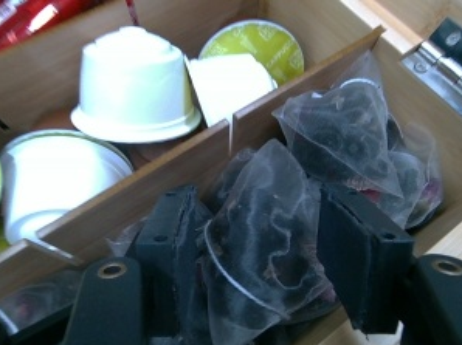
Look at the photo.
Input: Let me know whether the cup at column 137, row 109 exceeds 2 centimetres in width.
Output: yes
